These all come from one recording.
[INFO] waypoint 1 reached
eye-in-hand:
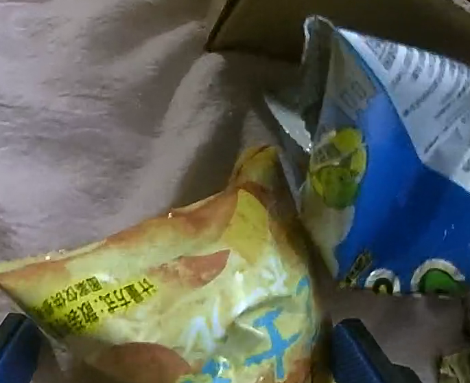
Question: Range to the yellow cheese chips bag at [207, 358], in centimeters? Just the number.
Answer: 8.1

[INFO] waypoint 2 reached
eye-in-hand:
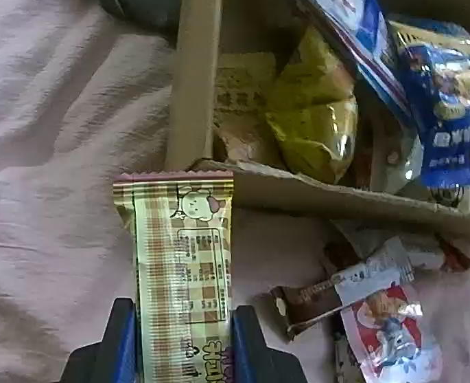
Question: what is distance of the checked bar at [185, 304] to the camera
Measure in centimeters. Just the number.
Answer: 11.3

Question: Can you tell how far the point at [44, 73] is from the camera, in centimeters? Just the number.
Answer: 25.2

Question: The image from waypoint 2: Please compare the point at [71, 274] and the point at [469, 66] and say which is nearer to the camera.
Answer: point at [71, 274]

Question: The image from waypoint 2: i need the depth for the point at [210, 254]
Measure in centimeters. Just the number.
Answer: 12.0

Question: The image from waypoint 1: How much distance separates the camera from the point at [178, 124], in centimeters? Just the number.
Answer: 14.0

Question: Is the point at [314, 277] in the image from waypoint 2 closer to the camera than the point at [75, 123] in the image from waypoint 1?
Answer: No.

